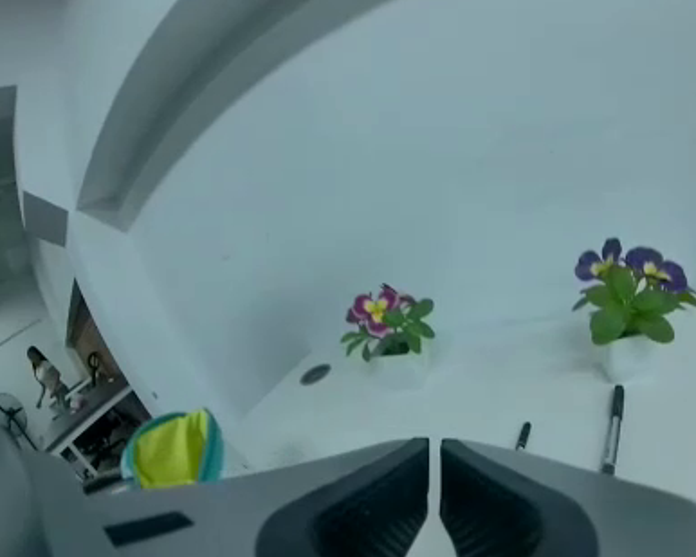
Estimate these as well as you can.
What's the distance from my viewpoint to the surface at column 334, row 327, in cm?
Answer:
Maybe 59.9 cm.
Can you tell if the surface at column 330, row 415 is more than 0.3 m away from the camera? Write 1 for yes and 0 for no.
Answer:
1
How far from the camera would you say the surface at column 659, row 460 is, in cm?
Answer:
Roughly 9.5 cm from the viewpoint.
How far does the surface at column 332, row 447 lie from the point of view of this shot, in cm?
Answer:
Roughly 33.3 cm from the viewpoint.
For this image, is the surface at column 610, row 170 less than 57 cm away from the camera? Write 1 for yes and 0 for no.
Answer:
1
